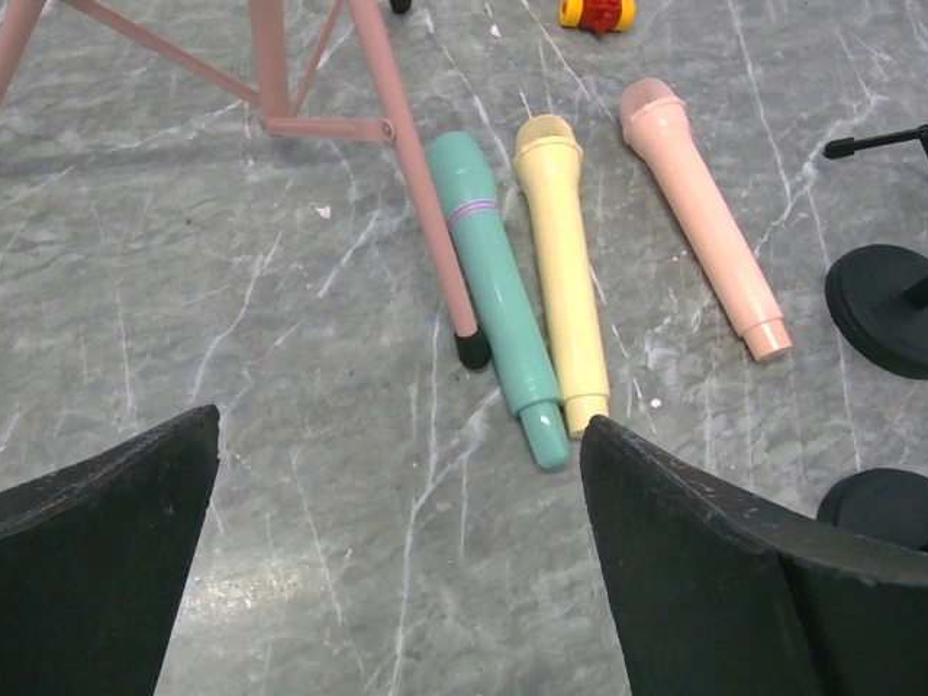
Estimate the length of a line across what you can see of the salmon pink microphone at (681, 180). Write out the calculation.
Actual size ≈ 22.9 cm
Edge pixels: (636, 83), (765, 358)
Size in the image = √((765 - 636)² + (358 - 83)²) = 304 px
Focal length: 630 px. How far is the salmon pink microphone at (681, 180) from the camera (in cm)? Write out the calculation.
Depth = focal length · actual size / size in the image = 630 · 22.9 / 304 = 47.5 cm
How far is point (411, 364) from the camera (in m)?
0.397
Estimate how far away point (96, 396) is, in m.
0.361
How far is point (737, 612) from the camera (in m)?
0.077
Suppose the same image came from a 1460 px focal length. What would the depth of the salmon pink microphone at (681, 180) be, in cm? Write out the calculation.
Depth = focal length · actual size / size in the image = 1460 · 22.9 / 304 = 110.0 cm
